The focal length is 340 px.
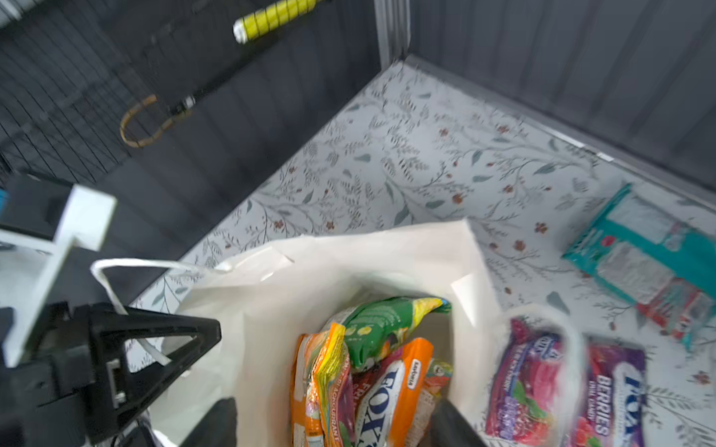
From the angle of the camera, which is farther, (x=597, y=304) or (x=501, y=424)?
(x=597, y=304)

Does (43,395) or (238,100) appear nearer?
(43,395)

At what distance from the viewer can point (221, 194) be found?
0.602 meters

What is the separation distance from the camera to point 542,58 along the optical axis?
0.540 m

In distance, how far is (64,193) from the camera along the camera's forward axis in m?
0.167

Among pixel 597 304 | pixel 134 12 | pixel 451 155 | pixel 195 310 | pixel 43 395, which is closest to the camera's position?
pixel 43 395

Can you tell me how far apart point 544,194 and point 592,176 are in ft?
0.233

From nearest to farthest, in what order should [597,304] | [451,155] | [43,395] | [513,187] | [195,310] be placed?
1. [43,395]
2. [195,310]
3. [597,304]
4. [513,187]
5. [451,155]

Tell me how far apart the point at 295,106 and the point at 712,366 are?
0.649m

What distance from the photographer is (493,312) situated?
20.5 cm

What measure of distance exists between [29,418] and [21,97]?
1.105 ft

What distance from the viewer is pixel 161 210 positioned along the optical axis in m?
0.528

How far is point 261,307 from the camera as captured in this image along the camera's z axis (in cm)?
29.9

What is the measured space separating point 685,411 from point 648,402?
0.102 ft

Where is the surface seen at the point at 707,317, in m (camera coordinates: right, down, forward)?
(0.378, 0.096, 0.395)

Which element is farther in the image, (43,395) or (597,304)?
(597,304)

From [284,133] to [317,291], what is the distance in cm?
39.4

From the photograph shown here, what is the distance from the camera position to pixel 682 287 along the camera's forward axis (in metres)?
0.402

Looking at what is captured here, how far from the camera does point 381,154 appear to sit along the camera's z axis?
0.592 metres

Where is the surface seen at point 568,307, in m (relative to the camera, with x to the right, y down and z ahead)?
(0.260, 0.098, 0.438)

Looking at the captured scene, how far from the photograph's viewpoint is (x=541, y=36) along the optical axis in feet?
1.694

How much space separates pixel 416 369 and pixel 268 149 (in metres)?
0.470

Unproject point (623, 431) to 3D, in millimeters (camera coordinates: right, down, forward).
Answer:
(259, 192, 350)
